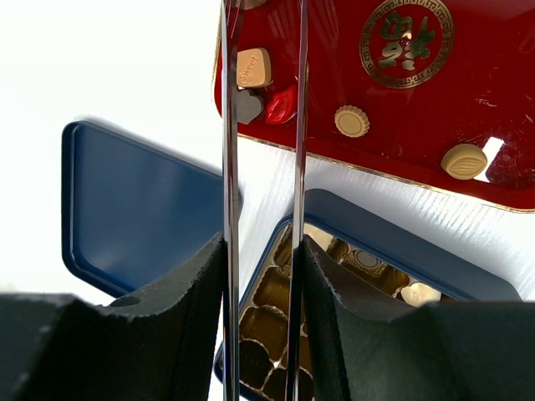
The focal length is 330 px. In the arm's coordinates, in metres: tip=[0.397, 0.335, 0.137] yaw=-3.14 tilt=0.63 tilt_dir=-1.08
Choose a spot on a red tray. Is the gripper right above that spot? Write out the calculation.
Red tray: pixel (469, 93)
Going straight down, the gripper lands at: (313, 178)
Gap right in the picture ≈ 0.096 m
Gap up in the picture ≈ 0.065 m
Picture right, in the arm's axes = (cos(yaw), sin(yaw)) = (cos(-3.14), sin(-3.14)) = (-1.000, -0.002)
Picture up, in the arm's axes = (-sin(yaw), cos(yaw)) = (0.002, -1.000)
Move = gap right × picture right + gap up × picture up = 0.096 × (-1.000, -0.002) + 0.065 × (0.002, -1.000) = (-0.096, -0.065) m
Target = tip + move = (0.397, 0.335) + (-0.096, -0.065) = (0.301, 0.270) m
Distance to move = √((-0.096)² + (-0.065)²) = 0.116 m
Lined up (within 0.02 m)? 0.116 ≥ 0.02, so no
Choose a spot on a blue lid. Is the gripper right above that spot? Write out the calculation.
Blue lid: pixel (142, 208)
Going straight down, the gripper lands at: (313, 178)
Gap right in the picture ≈ -0.166 m
Gap up in the picture ≈ -0.046 m
Picture right, in the arm's axes = (cos(yaw), sin(yaw)) = (cos(-3.14), sin(-3.14)) = (-1.000, -0.002)
Picture up, in the arm's axes = (-sin(yaw), cos(yaw)) = (0.002, -1.000)
Move = gap right × picture right + gap up × picture up = -0.166 × (-1.000, -0.002) + (-0.046) × (0.002, -1.000) = (0.166, 0.046) m
Target = tip + move = (0.397, 0.335) + (0.166, 0.046) = (0.563, 0.381) m
Distance to move = √(0.166² + 0.046²) = 0.172 m
Lined up (within 0.02 m)? 0.172 ≥ 0.02, so no
